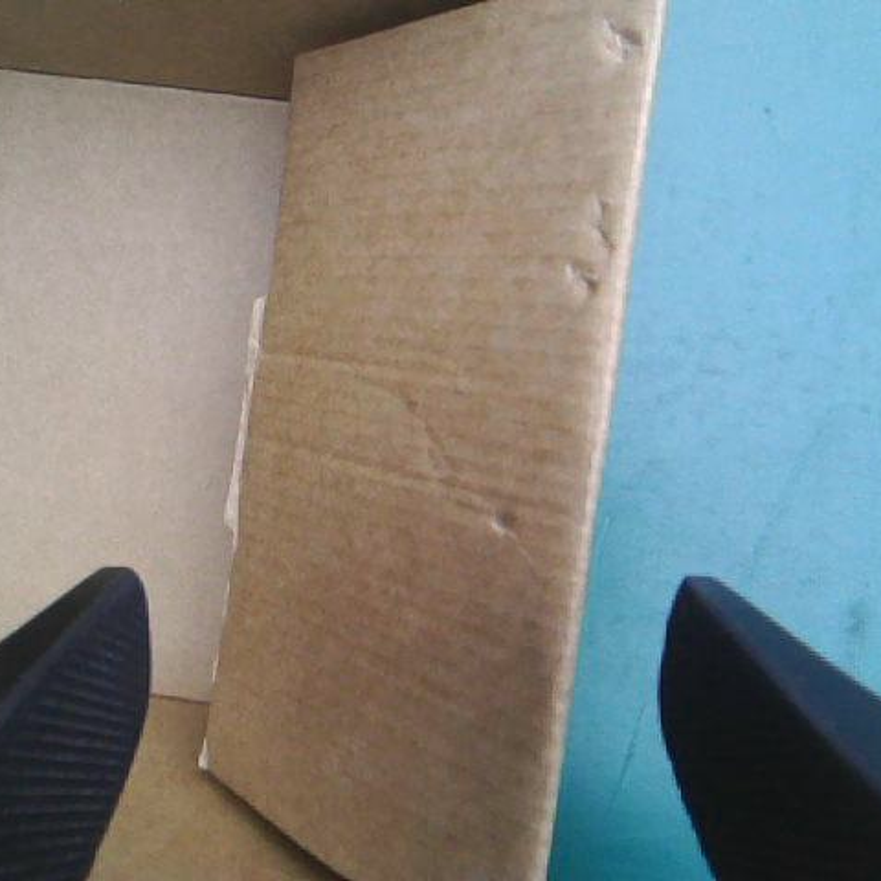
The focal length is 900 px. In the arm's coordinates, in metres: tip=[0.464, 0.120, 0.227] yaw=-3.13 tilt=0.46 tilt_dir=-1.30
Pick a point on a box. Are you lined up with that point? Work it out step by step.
Box: at (41, 270)
Spot straight below the gripper: (456, 548)
Offset right in the picture ≈ -0.124 m
Offset up in the picture ≈ 0.078 m
Picture right, in the arm's axes = (cos(yaw), sin(yaw)) = (cos(-3.13), sin(-3.13)) = (-1.000, -0.012)
Picture up, in the arm's axes = (-sin(yaw), cos(yaw)) = (0.012, -1.000)
Move = offset right × picture right + offset up × picture up = -0.124 × (-1.000, -0.012) + 0.078 × (0.012, -1.000) = (0.125, -0.077) m
Goal = tip + move = (0.464, 0.120) + (0.125, -0.077) = (0.589, 0.043) m
Distance to move = √(0.125² + (-0.077)²) = 0.147 m
Lined up (within 0.02 m)? 0.147 ≥ 0.02, so no
